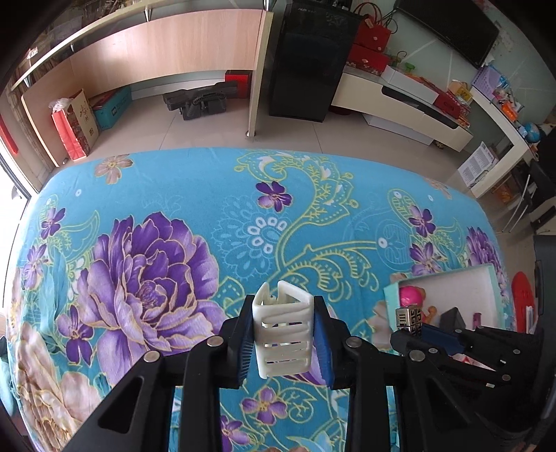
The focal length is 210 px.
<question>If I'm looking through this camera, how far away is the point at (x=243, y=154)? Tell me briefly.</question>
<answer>Maybe 11.4 inches.</answer>
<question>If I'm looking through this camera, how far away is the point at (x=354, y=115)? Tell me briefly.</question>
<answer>48.1 inches.</answer>
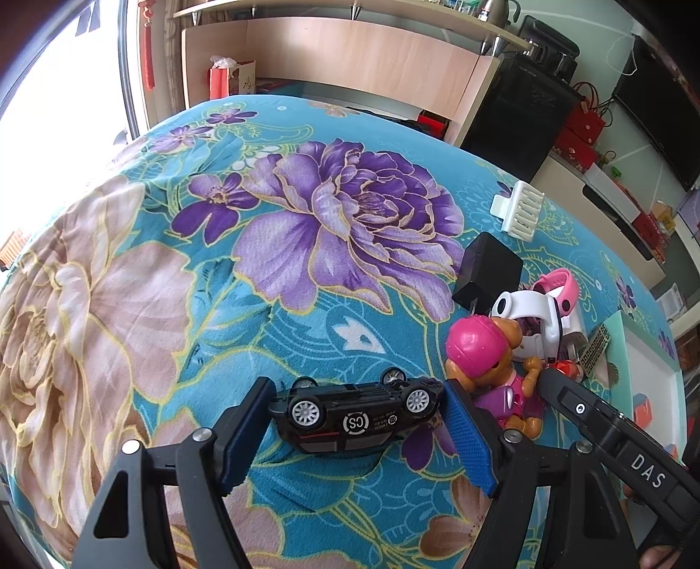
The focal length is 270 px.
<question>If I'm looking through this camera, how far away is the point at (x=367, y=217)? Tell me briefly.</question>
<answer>Maybe 7.7 inches.</answer>
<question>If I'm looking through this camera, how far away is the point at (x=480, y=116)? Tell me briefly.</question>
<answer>32.5 inches.</answer>
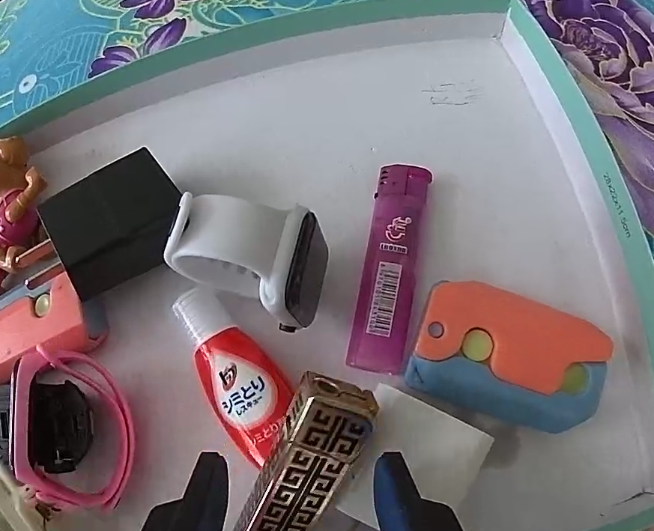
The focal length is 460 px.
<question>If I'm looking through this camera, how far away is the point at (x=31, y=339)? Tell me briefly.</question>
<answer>Maybe 6.2 inches.</answer>
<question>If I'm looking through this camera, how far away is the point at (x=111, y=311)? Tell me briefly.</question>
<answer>7.1 inches.</answer>
